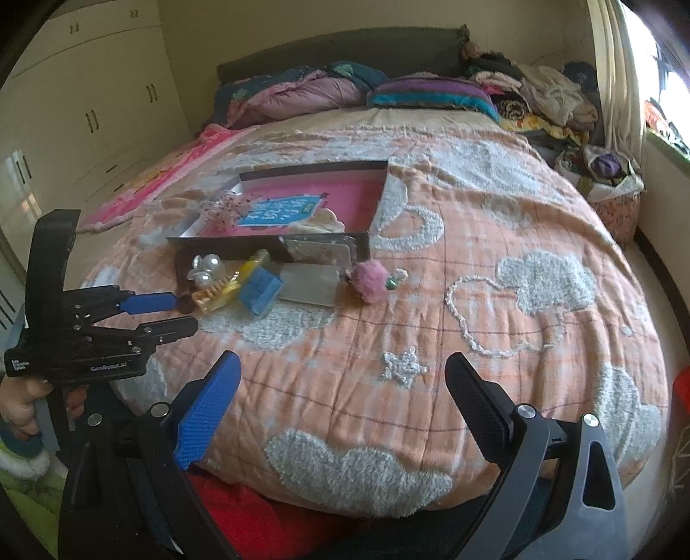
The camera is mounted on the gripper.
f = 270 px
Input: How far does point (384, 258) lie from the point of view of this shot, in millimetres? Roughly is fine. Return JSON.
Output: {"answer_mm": 280}
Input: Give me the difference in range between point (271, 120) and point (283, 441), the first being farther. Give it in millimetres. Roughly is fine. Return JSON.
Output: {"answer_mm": 1077}
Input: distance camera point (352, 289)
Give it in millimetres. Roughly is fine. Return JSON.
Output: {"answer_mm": 256}
